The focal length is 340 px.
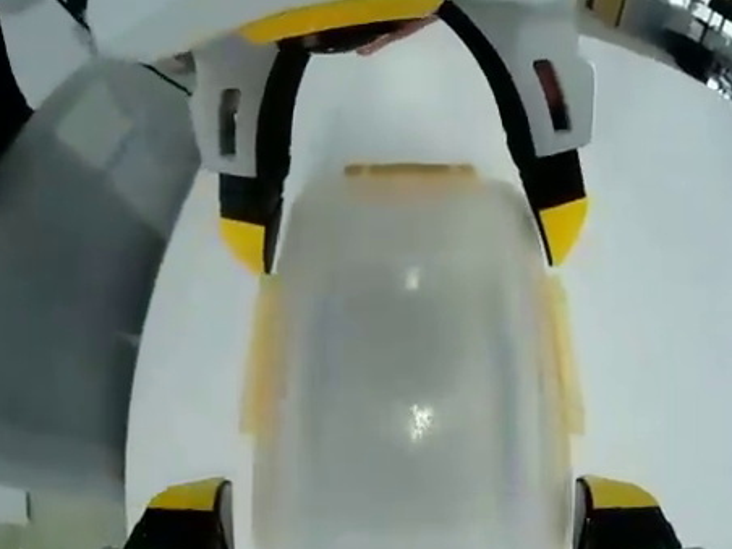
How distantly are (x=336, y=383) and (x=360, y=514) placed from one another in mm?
74

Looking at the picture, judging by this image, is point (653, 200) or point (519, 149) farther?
point (653, 200)

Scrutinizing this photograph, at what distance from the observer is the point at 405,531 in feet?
0.454

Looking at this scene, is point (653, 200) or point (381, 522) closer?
point (381, 522)

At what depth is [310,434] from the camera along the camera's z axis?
170 mm

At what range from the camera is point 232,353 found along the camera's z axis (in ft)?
0.660

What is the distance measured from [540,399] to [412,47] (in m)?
0.455

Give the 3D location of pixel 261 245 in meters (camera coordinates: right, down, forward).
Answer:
(-0.046, -0.014, 0.146)

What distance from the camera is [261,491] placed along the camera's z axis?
15.6cm

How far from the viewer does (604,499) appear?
0.208 ft

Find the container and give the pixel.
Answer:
(412, 384)

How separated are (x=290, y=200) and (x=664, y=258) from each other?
0.993ft

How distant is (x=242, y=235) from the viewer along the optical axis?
14.3cm

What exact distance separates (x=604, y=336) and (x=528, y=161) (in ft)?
0.466

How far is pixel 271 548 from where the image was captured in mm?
138

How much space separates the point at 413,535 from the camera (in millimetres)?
137

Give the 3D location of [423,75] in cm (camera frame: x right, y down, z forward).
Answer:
(5.9, -23.5, 34.8)

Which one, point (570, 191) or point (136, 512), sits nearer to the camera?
point (570, 191)
